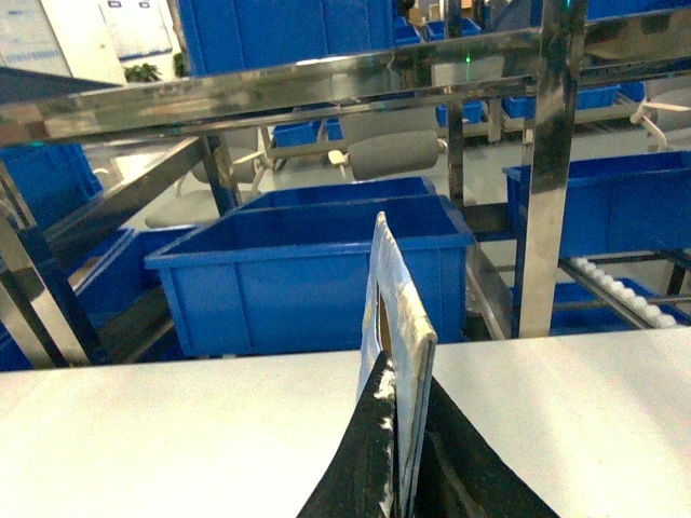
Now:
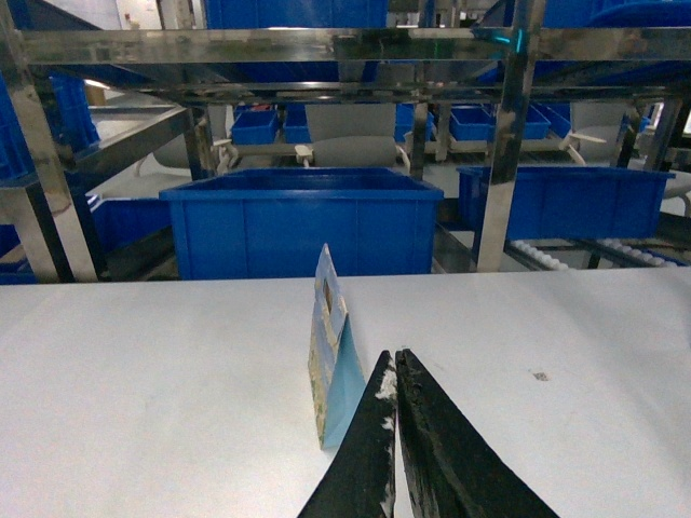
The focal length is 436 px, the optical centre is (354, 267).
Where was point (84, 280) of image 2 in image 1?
[74, 362]
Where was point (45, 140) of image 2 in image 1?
[5, 226]
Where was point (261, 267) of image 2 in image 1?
[265, 332]
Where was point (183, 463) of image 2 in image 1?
out of view
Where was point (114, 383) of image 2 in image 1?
out of view
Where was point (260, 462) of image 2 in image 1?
out of view
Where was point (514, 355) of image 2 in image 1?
[566, 487]
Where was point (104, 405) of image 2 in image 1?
out of view
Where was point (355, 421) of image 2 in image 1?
on the gripper
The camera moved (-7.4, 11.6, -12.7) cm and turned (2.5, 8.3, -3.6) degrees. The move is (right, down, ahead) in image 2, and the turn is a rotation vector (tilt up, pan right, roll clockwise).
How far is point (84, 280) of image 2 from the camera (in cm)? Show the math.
Match in image 1: (74, 362)
Lens distortion: small
With the camera's turn undone = (74, 362) rotated by (-2.5, -8.3, 3.6) degrees = (-36, 372)
Shift in x = -36 − 84 = -120 px
Pixels from centre = -36 − 354 = -390 px
Depth = (focal length × move right − pixels from centre × move ahead) ÷ shift = (436 × (-7.4) − (-390) × (-12.7)) ÷ (-120) = (-3226.4 − 4953) ÷ (-120) = -8179.4 ÷ (-120) = 68.2 cm
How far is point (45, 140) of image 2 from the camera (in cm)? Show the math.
Match in image 1: (5, 226)
Lens distortion: small
With the camera's turn undone = (5, 226) rotated by (-2.5, -8.3, 3.6) degrees = (-108, 214)
Shift in x = -108 − 45 = -153 px
Pixels from centre = -108 − 354 = -462 px
Depth = (focal length × move right − pixels from centre × move ahead) ÷ shift = (436 × (-7.4) − (-462) × (-12.7)) ÷ (-153) = (-3226.4 − 5867.4) ÷ (-153) = -9093.8 ÷ (-153) = 59.4 cm
